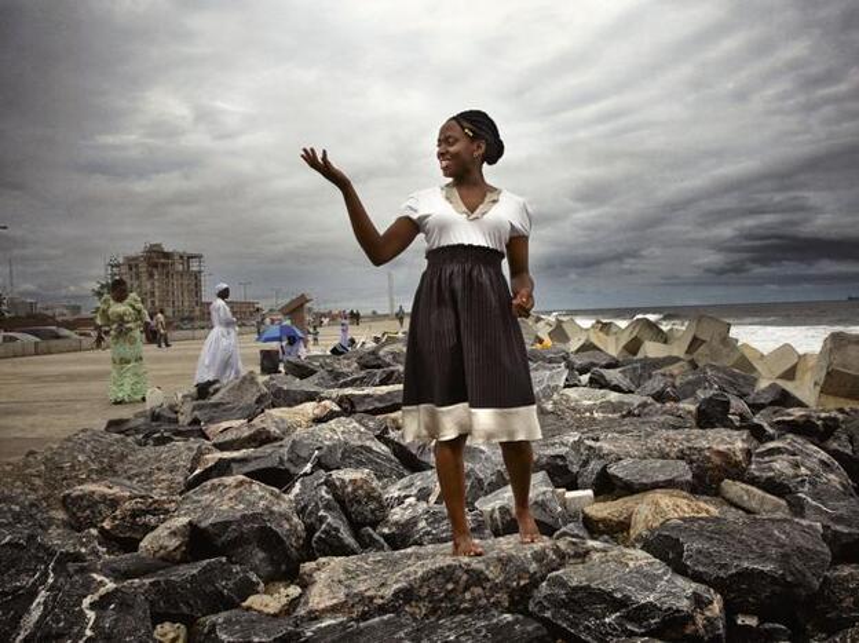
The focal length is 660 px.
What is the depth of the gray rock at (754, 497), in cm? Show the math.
Endpoints: (719, 485), (787, 516)
Physical span: about 41.6 cm
Span in the image = sqrt((787 - 719)^2 + (516 - 485)^2) = 75 px
Depth = focal length * physical span / span in the image = 660 * 41.6 / 75 = 366.1 cm
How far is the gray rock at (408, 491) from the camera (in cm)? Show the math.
Endpoints: (384, 493), (439, 486)
Physical span: about 31.9 cm
Span in the image = sqrt((439 - 384)^2 + (493 - 486)^2) = 55 px
Depth = focal length * physical span / span in the image = 660 * 31.9 / 55 = 382.8 cm
